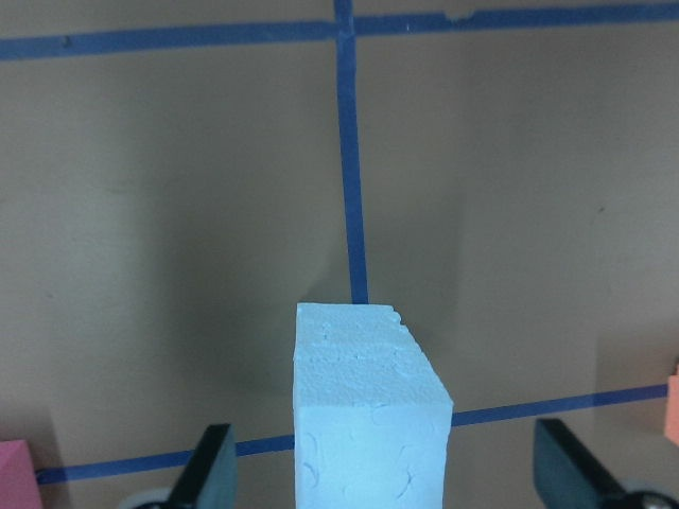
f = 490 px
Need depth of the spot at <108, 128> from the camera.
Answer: I'd say 0.265 metres.
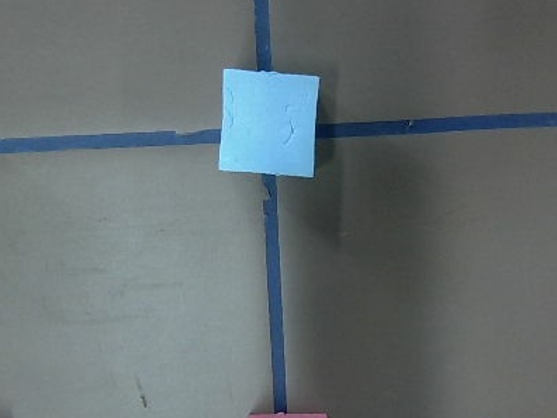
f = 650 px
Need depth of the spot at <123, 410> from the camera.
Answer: I'd say 0.484 metres.
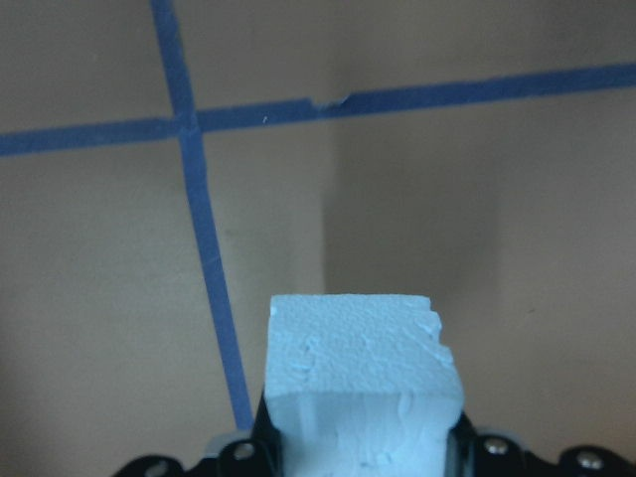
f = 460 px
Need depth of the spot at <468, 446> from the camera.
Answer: I'd say 0.119 metres.
